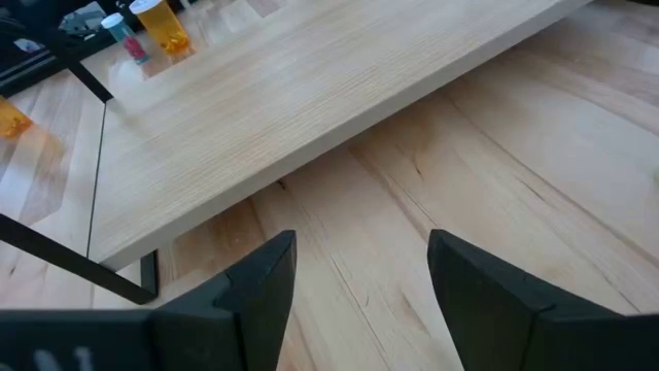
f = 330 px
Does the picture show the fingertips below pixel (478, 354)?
No.
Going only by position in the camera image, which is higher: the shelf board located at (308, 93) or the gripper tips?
The shelf board located at (308, 93).
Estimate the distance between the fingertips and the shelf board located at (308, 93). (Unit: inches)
5.5in.
